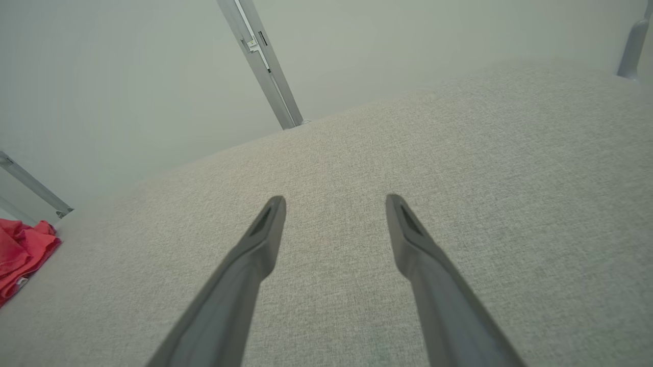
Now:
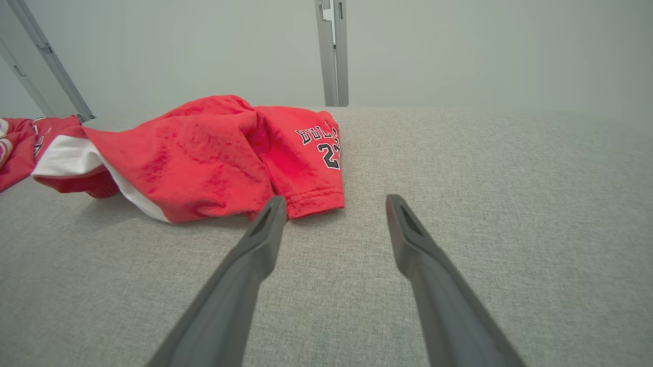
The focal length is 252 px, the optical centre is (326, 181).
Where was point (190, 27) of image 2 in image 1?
[130, 98]
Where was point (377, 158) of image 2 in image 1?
[316, 174]
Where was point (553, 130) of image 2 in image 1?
[475, 90]
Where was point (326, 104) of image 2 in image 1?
[283, 127]
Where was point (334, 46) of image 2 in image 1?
[269, 70]
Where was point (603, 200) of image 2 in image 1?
[527, 146]
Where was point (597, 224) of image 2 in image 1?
[522, 173]
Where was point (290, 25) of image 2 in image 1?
[221, 66]
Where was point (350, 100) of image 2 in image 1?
[304, 116]
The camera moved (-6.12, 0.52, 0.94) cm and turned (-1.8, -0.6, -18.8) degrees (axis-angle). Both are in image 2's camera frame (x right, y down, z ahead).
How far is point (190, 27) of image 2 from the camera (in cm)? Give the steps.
In image 1: (130, 98)
Lens distortion: small
With the camera's turn undone = (130, 98) rotated by (1.8, 0.6, 18.8) degrees = (170, 31)
Disparity in x = 170 − 190 = -20 px
Pixels from centre = 170 − 326 = -156 px
Depth = (focal length × move right − pixels from centre × move ahead) ÷ disparity = (252 × (-6.12) − (-156) × 0.94) ÷ (-20) = (-1542.24 − (-146.64)) ÷ (-20) = -1395.6 ÷ (-20) = 69.8 cm
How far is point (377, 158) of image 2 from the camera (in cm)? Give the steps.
In image 1: (316, 174)
Lens distortion: small
With the camera's turn undone = (316, 174) rotated by (1.8, 0.6, 18.8) degrees = (323, 164)
Disparity in x = 323 − 377 = -54 px
Pixels from centre = 323 − 326 = -3 px
Depth = (focal length × move right − pixels from centre × move ahead) ÷ disparity = (252 × (-6.12) − (-3) × 0.94) ÷ (-54) = (-1542.24 − (-2.82)) ÷ (-54) = -1539.42 ÷ (-54) = 28.5 cm
